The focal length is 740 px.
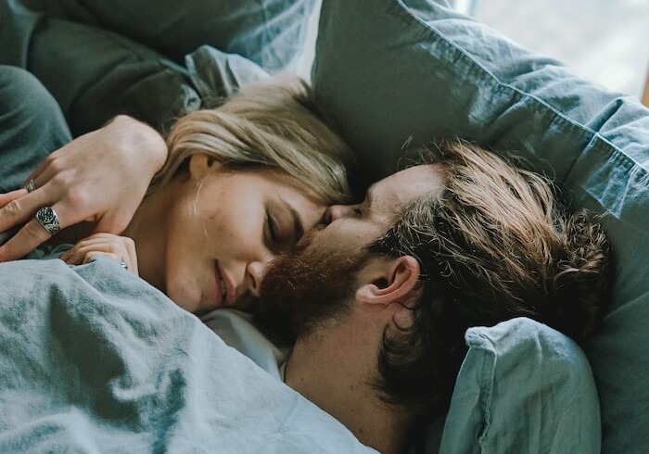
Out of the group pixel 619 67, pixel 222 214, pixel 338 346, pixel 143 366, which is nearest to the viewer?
pixel 143 366

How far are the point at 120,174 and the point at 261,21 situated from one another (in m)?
0.50

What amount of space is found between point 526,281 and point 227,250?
427 millimetres

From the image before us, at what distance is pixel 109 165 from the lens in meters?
1.09

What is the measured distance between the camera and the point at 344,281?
0.95 metres

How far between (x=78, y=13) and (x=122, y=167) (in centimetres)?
52

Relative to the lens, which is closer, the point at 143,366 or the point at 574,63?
the point at 143,366

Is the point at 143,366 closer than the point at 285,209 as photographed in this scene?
Yes

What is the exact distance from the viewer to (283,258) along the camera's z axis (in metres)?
1.04

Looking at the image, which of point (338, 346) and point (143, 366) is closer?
point (143, 366)

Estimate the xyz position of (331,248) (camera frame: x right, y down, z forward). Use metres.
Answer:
(0.01, 0.03, 0.99)

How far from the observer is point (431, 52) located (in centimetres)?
111

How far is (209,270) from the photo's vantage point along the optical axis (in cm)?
108

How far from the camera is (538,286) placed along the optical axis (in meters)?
0.89

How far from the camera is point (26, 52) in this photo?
54.6 inches

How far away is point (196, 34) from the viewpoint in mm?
1419

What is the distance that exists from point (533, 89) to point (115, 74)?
756 mm

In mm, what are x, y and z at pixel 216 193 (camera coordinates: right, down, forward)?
(-165, -52, 1132)

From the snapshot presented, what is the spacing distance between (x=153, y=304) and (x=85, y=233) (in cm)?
31

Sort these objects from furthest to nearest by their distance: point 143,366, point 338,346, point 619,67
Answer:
point 619,67 → point 338,346 → point 143,366

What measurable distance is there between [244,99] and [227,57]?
0.51 ft

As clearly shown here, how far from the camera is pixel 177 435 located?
0.71m

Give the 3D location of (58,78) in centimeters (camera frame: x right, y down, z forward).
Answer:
(-49, -28, 138)
